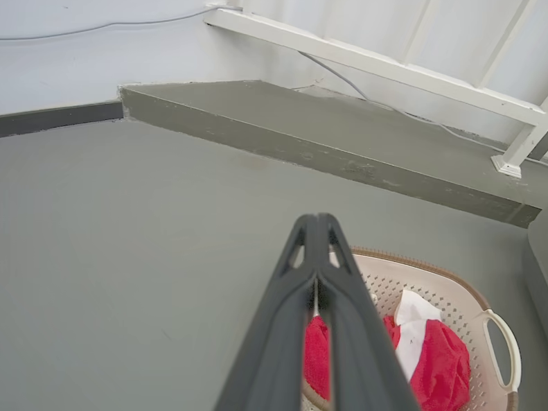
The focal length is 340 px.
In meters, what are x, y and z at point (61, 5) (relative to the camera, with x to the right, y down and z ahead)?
(-0.382, -0.359, 0.620)

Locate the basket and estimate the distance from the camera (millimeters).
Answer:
[470, 314], 468 millimeters

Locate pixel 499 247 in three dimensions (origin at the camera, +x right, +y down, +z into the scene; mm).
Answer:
(531, 100, 747)

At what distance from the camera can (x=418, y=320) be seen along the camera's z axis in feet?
1.498

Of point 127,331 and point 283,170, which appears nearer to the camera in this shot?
point 127,331

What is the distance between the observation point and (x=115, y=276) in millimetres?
542

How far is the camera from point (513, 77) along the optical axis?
0.918 metres

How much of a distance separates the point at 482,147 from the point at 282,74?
0.633 m

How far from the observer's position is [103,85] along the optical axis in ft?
2.496

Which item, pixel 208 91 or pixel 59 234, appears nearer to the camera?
pixel 59 234

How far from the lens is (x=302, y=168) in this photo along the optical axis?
2.704 ft

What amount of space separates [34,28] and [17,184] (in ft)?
0.929

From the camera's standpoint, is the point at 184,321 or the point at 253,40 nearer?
the point at 184,321

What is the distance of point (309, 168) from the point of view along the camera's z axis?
828 millimetres

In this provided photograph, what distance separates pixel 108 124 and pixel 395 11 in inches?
29.78

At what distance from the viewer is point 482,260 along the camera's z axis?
0.706 metres

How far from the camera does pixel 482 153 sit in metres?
0.925

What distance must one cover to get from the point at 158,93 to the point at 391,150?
1.876ft
